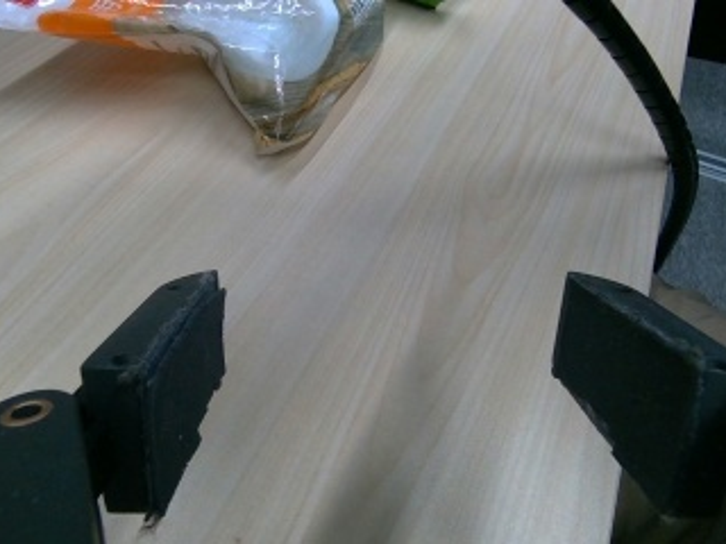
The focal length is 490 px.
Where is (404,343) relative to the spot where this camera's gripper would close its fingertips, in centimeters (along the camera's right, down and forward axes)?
(0.9, 1.9, 6.7)

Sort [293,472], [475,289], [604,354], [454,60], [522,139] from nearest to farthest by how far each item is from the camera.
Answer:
[604,354]
[293,472]
[475,289]
[522,139]
[454,60]

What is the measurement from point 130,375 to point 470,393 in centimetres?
12.9

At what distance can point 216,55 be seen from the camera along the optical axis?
220 mm

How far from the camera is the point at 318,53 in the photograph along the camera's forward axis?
0.773ft

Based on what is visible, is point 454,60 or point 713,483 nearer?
point 713,483

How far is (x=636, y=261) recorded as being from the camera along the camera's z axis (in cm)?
20.9

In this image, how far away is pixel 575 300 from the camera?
9.7 centimetres

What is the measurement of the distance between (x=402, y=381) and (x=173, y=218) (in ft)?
0.386

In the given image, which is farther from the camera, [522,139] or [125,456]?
[522,139]

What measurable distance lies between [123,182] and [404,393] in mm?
154

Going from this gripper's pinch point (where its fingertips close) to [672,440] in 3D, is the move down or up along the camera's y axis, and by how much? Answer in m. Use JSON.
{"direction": "down", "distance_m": 0.017}

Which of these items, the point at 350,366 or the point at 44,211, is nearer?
the point at 350,366

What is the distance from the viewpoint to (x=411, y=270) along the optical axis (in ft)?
0.652

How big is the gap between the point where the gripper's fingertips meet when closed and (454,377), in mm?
72

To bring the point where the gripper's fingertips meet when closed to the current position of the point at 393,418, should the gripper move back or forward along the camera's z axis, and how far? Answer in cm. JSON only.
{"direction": "forward", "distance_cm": 5.1}

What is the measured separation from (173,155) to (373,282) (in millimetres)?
115

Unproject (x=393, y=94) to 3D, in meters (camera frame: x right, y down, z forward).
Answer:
(0.016, -0.095, 0.263)

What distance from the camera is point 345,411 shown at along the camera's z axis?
165 mm

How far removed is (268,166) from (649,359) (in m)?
0.185

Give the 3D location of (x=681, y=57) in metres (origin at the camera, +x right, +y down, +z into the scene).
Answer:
(0.191, -0.129, 0.300)

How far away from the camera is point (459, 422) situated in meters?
0.165

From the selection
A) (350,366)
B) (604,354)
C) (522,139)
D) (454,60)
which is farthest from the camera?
(454,60)

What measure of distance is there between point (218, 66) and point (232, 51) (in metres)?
0.014

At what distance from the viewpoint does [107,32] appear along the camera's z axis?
215mm

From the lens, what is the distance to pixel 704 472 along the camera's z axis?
0.235 ft

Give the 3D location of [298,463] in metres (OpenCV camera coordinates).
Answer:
(-0.020, 0.060, 0.154)
